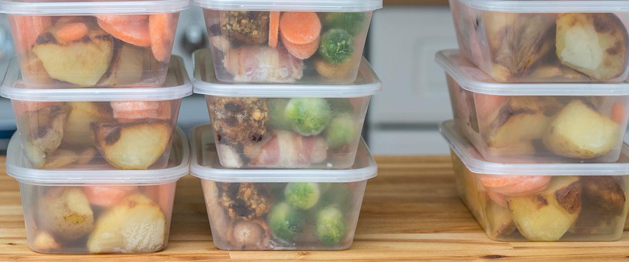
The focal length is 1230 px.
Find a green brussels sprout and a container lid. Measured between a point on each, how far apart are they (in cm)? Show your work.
Green brussels sprout: pixel (308, 115), depth ≈ 81.6 cm
Container lid: pixel (280, 90), depth ≈ 81.7 cm
Difference across the image ≈ 2.5 cm
Depth difference = 81.7 - 81.6 = 0.1 cm
Distance = sqrt(difference across the image^2 + depth difference^2) = sqrt(2.5^2 + 0.1^2) = 2.5 cm
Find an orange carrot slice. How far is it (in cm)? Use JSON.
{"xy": [108, 194], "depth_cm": 81.8}
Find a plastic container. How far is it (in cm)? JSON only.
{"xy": [285, 120], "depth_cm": 82.2}
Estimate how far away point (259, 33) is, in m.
0.808
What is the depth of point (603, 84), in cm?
84.6
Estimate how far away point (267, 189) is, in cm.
83.4
